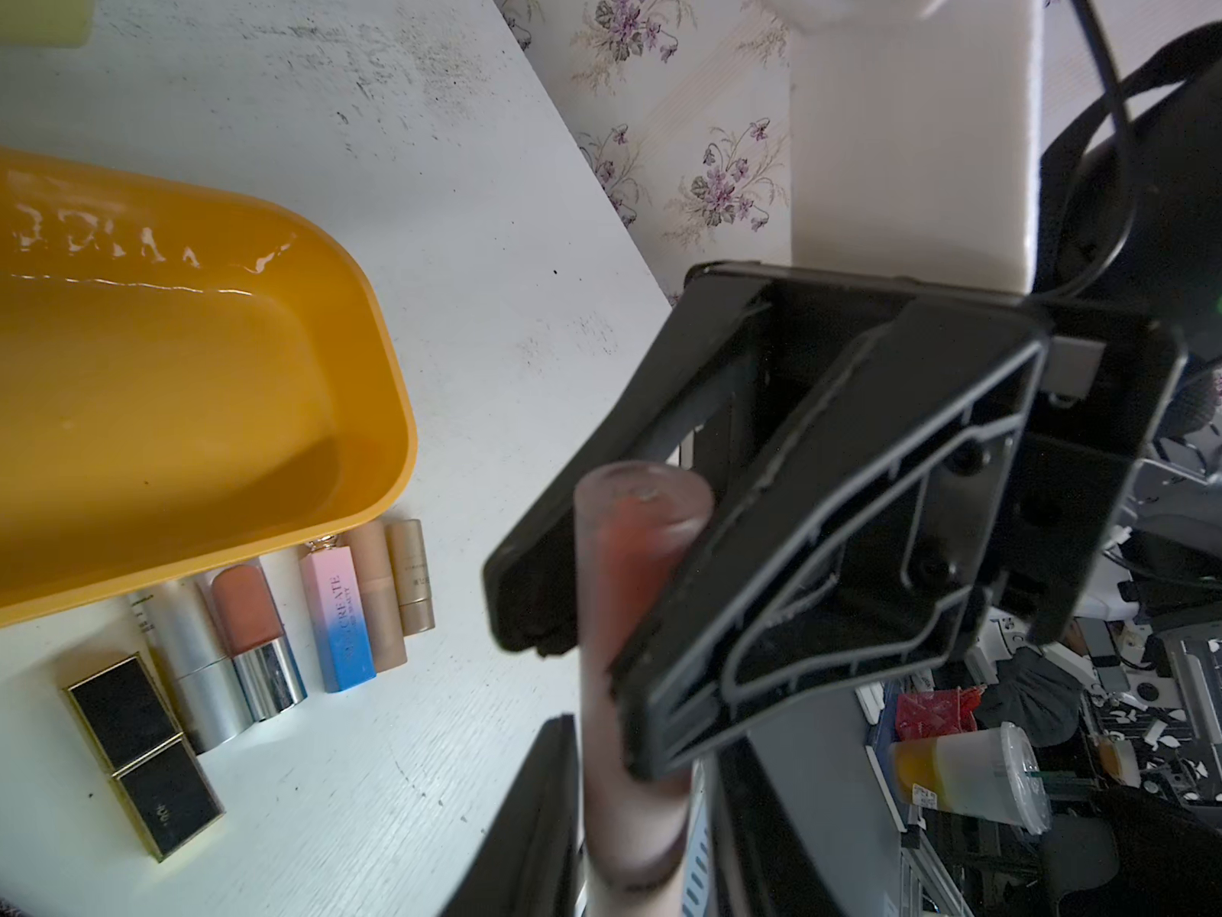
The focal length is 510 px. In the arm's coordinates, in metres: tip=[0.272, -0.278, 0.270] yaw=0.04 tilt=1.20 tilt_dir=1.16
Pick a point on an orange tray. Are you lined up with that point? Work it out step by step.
Orange tray: pixel (174, 415)
Spot straight below the gripper: (251, 759)
Offset right in the picture ≈ -0.082 m
Offset up in the picture ≈ 0.141 m
Picture right, in the arm's axes = (cos(yaw), sin(yaw)) = (cos(0.04), sin(0.04)) = (0.999, 0.040)
Picture up, in the arm's axes = (-sin(yaw), cos(yaw)) = (-0.040, 0.999)
Move = offset right × picture right + offset up × picture up = -0.082 × (0.999, 0.040) + 0.141 × (-0.040, 0.999) = (-0.088, 0.138) m
New position = tip + move = (0.272, -0.278) + (-0.088, 0.138) = (0.184, -0.140) m
Distance to move = √((-0.088)² + 0.138²) = 0.164 m
Lined up (within 0.02 m)? 0.164 ≥ 0.02, so no
